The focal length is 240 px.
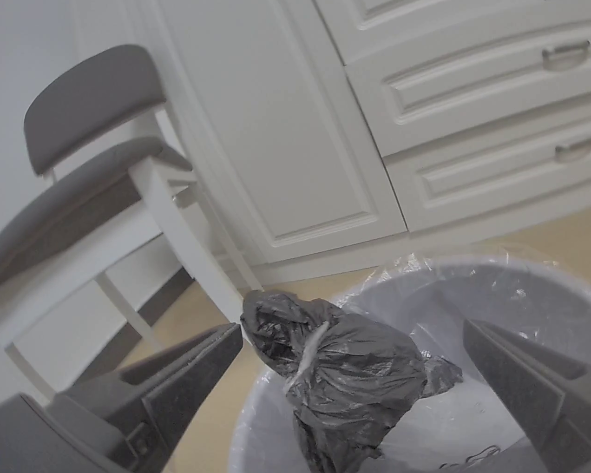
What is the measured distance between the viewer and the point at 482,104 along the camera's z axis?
28.6 centimetres

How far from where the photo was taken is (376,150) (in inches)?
16.58

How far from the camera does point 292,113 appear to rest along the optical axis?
0.45m

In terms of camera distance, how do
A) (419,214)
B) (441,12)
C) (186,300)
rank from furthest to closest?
(186,300), (419,214), (441,12)

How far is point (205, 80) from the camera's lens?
0.47m

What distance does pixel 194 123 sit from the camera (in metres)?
0.54

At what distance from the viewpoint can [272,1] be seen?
33.1 centimetres

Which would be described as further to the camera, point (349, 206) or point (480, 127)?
point (349, 206)

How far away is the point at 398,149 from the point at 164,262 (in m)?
1.06

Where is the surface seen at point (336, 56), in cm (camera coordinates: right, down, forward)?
(6.0, -31.8, 35.3)

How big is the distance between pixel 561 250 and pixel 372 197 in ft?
1.33

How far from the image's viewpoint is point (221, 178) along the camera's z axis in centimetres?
60.4

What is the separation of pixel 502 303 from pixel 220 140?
1.947 feet

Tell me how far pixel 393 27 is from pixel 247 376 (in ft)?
2.38

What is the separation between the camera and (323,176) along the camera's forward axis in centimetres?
49.7

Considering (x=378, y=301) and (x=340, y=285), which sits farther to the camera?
(x=340, y=285)

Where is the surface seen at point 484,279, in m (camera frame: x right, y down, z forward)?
(0.130, 0.035, 0.136)

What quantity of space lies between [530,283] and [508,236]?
1.427ft

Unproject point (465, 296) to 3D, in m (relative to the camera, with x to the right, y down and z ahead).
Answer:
(0.123, 0.049, 0.149)

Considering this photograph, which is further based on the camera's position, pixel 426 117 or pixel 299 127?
pixel 299 127

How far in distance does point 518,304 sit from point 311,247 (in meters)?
0.52

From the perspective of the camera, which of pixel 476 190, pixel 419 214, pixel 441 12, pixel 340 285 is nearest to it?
pixel 441 12

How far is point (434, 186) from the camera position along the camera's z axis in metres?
0.41
